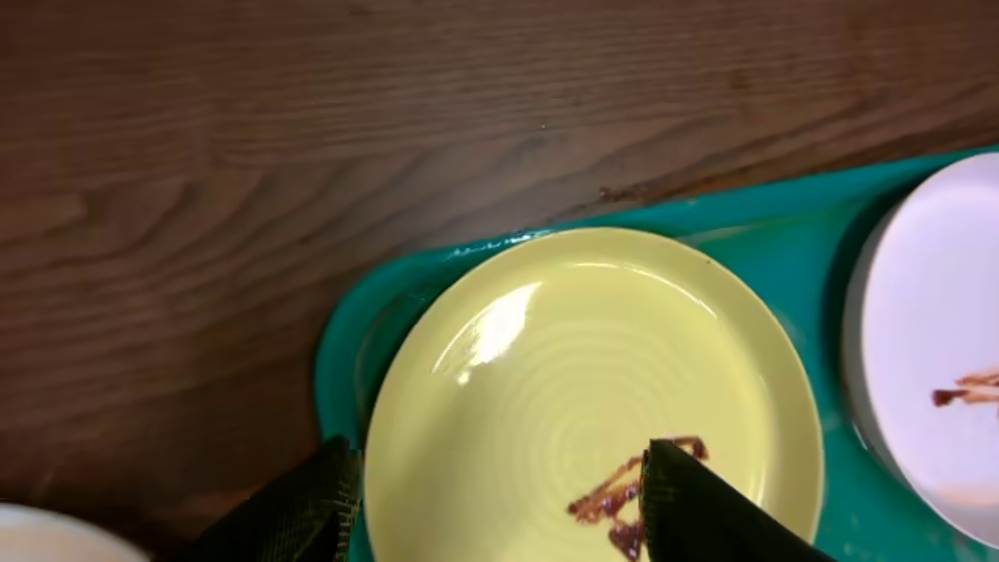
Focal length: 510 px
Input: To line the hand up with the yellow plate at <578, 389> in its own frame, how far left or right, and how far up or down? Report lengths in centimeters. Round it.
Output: right by 3 cm, down by 6 cm
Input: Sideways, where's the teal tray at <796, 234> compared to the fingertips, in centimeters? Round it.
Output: right by 14 cm
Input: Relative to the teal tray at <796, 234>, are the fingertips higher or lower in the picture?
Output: lower
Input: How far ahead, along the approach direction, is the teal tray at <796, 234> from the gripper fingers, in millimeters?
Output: 155 mm
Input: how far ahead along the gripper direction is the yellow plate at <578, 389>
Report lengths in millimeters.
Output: 101 mm
